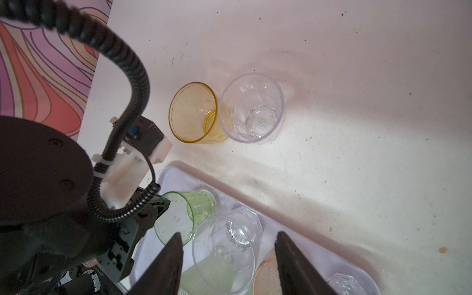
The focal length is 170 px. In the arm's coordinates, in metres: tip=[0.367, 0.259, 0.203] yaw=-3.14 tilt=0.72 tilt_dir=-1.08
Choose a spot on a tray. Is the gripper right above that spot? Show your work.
Tray: pixel (328, 263)
Going straight down, the gripper lands at: (273, 199)
Offset right in the image ≈ 0.073 m
Offset up in the image ≈ -0.076 m
Image right, in the arm's axes = (cos(yaw), sin(yaw)) = (cos(-3.14), sin(-3.14)) = (-1.000, -0.002)
Image up, in the arm's axes = (-sin(yaw), cos(yaw)) = (0.002, -1.000)
Move = offset right * image right + offset up * image up = 0.073 * (-1.000, -0.002) + (-0.076) * (0.002, -1.000) = (-0.073, 0.076) m
New position = tip + move = (0.367, 0.259) + (-0.073, 0.076) = (0.294, 0.335) m
Length of the move = sqrt((-0.073)^2 + 0.076^2) = 0.105 m
Lined up (within 0.02 m)? 0.105 >= 0.02, so no
